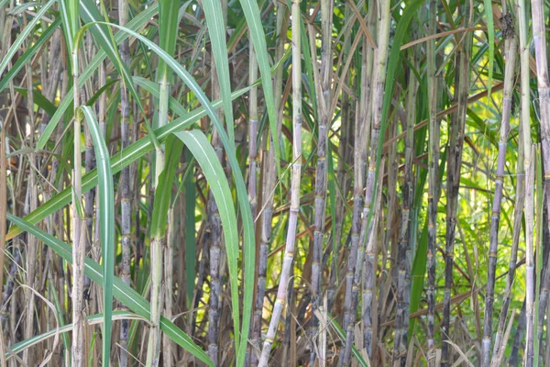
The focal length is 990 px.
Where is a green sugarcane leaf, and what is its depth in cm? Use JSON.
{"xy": [104, 225], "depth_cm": 330.3}
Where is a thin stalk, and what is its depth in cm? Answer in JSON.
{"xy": [267, 193], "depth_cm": 422.5}
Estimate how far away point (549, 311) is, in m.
4.28
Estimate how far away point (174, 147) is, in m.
3.58
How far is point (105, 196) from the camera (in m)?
3.28
